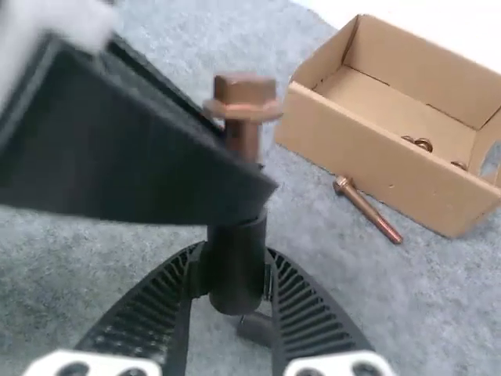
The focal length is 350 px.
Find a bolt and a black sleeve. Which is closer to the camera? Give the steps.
Bolt: pixel (367, 210), depth ~ 30.7 cm
Black sleeve: pixel (235, 262), depth ~ 11.5 cm
Depths: 11.5 < 30.7
Answer: black sleeve
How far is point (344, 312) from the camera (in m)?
0.092
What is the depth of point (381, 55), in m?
0.419
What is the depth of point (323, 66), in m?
0.385
